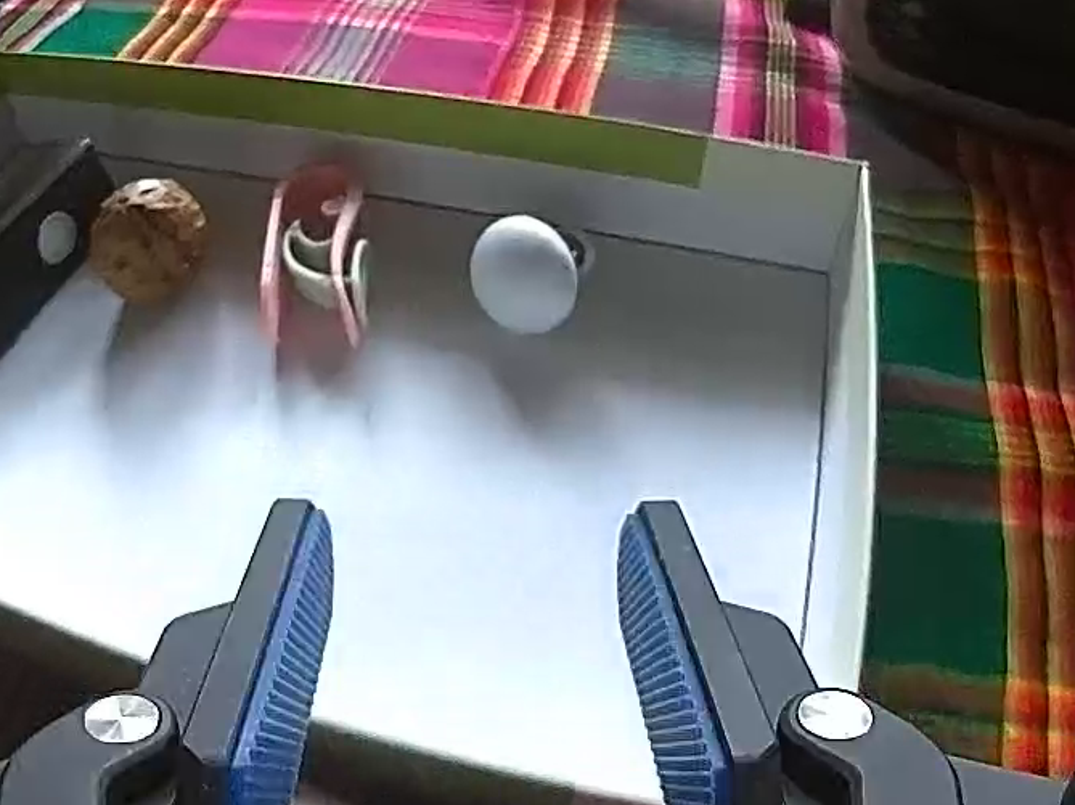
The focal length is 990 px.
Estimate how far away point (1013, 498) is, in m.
0.19
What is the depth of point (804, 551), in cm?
18.2
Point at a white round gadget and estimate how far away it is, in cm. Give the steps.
Position in the image: (531, 265)
Endpoints: (510, 329), (540, 219)
Apparent span = √((540 - 510)² + (329 - 219)²) = 114 px
Physical span ≈ 2.5 cm
Distance from the camera = focal length · physical span / apparent span = 990 · 2.5 / 114 = 21.7 cm
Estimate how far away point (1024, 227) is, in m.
0.25
